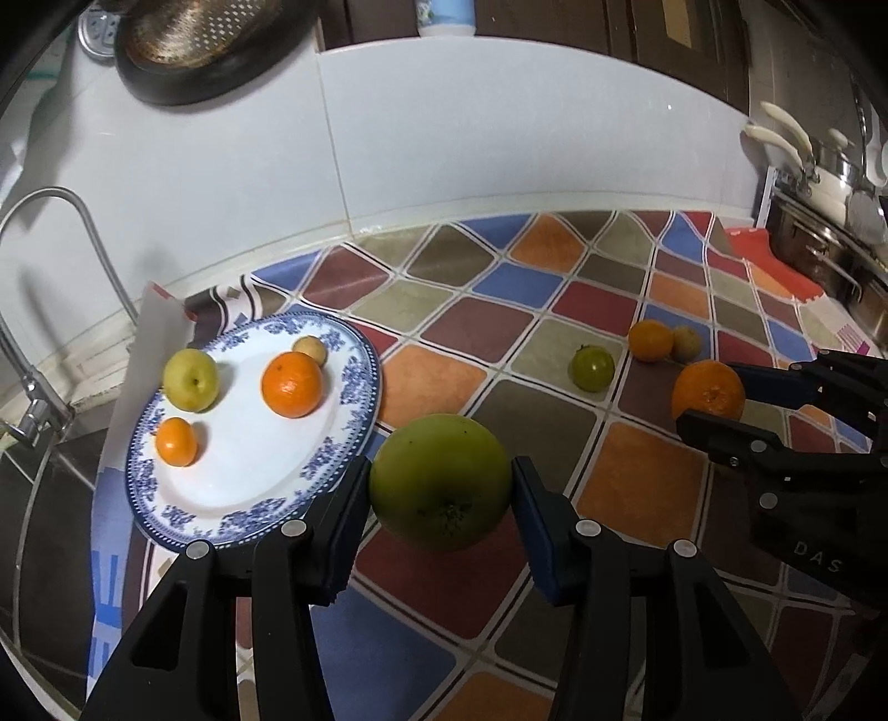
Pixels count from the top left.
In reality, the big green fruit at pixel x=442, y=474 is 1.8 inches wide.
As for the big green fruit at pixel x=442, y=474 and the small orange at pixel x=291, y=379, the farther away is the small orange.
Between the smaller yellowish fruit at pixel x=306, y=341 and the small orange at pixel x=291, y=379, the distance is 1.9 inches.
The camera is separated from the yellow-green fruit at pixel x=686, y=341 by 7.7 inches.
